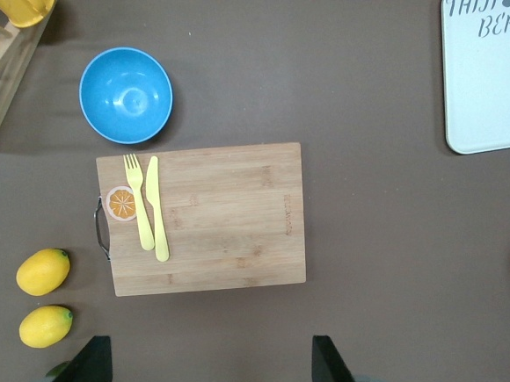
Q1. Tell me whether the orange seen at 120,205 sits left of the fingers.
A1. Yes

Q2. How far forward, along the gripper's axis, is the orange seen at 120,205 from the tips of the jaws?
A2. ~39.2 cm

